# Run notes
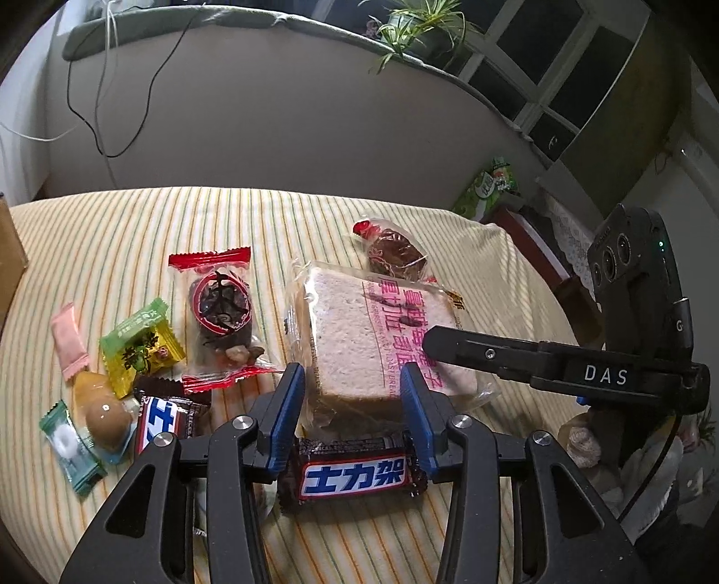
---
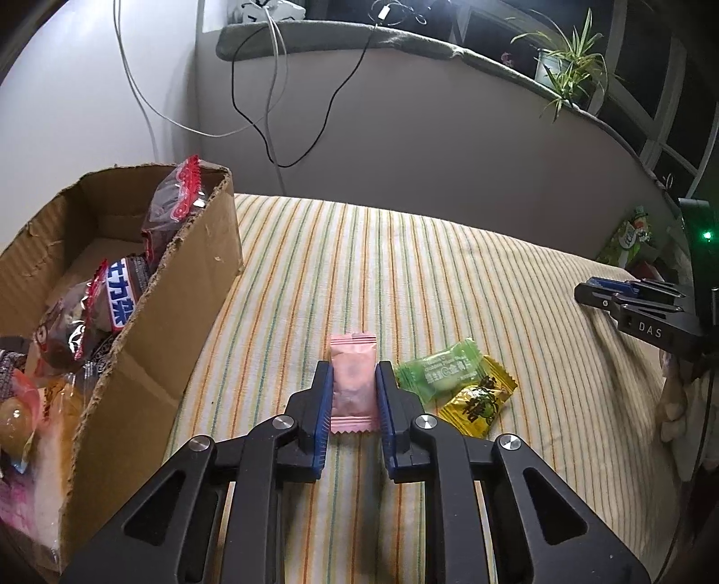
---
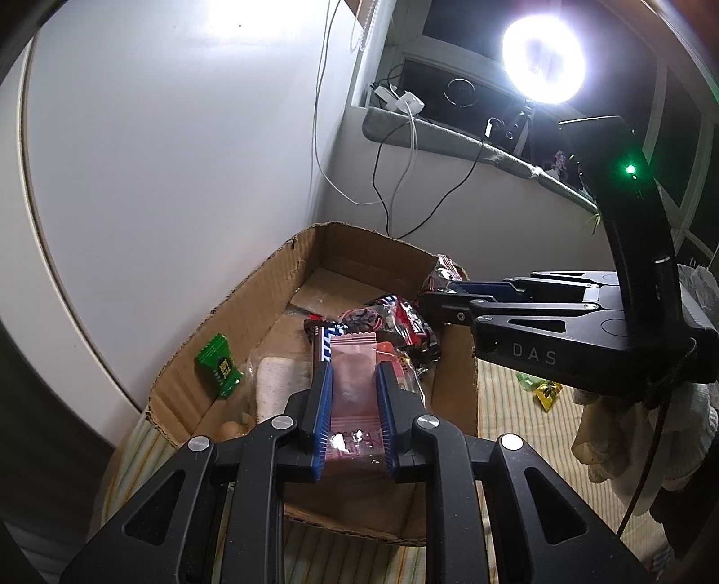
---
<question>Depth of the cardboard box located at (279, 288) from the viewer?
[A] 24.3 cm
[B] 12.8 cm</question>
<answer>A</answer>
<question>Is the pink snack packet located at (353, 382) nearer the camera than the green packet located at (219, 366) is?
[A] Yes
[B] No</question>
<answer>A</answer>
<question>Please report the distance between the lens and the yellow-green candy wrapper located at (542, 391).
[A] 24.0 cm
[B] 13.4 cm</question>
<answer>A</answer>
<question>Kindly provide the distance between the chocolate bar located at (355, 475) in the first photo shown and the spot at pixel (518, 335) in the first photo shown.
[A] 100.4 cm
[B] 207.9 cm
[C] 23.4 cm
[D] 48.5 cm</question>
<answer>C</answer>
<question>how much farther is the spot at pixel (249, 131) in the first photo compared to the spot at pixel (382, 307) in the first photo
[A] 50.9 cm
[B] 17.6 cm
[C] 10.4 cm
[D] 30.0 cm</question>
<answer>D</answer>
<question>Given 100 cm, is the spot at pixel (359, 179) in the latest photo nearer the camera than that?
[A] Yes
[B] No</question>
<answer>A</answer>
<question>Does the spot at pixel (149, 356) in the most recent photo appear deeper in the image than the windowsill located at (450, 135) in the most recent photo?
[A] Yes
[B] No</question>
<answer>B</answer>
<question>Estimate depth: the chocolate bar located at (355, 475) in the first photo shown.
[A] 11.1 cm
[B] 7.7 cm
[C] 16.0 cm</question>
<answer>A</answer>
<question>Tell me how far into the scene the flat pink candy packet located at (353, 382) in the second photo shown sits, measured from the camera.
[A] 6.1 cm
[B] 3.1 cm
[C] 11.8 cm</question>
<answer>C</answer>
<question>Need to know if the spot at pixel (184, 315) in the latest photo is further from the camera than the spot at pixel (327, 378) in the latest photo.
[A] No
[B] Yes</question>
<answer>B</answer>
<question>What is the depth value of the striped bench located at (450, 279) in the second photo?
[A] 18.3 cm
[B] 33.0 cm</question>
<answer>A</answer>
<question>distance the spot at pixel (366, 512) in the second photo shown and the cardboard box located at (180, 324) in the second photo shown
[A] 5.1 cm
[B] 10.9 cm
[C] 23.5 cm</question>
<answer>B</answer>
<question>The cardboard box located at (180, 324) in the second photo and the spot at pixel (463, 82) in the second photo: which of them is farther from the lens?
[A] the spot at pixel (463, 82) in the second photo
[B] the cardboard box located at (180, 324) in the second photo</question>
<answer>A</answer>
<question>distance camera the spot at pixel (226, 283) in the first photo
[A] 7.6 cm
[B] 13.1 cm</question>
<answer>B</answer>
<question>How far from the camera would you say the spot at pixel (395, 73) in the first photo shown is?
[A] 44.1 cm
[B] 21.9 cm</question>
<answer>A</answer>
